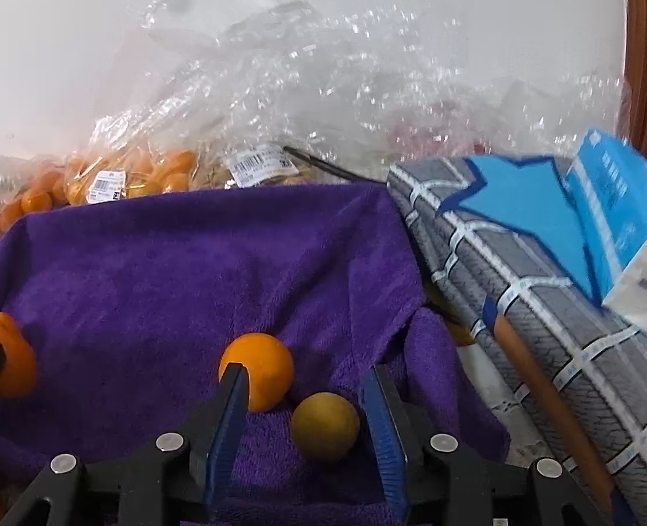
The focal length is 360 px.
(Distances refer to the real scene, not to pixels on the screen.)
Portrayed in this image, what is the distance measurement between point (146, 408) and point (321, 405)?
8.9 cm

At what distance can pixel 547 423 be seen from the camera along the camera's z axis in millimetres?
125

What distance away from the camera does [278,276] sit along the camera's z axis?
0.21 metres

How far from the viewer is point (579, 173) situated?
0.760 ft

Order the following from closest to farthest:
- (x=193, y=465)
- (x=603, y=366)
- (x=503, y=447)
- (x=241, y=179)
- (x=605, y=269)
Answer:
(x=193, y=465) < (x=603, y=366) < (x=503, y=447) < (x=605, y=269) < (x=241, y=179)

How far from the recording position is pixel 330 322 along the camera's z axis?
19.0cm

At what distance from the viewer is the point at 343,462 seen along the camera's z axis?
12.7cm

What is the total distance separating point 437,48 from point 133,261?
0.36 meters

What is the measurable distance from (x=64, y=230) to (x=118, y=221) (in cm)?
5.9

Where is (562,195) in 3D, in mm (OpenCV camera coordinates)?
(189, -56, 237)

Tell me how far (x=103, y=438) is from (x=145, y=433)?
0.079ft

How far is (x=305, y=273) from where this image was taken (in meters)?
0.21

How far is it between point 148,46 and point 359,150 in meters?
0.27

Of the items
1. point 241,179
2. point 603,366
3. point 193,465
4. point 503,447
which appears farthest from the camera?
point 241,179

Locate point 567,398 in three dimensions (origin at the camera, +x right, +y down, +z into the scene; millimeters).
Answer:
(98, 51, 112)

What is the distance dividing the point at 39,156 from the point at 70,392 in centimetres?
35.8

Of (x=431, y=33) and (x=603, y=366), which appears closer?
(x=603, y=366)

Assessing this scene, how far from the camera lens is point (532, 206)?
21.3cm

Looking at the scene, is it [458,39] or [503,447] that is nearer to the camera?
[503,447]

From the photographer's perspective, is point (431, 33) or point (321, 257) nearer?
point (321, 257)

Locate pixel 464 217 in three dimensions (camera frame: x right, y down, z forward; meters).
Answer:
(0.074, -0.024, 0.179)

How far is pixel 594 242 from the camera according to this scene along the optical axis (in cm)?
18.4

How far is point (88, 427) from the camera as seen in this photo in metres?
0.14
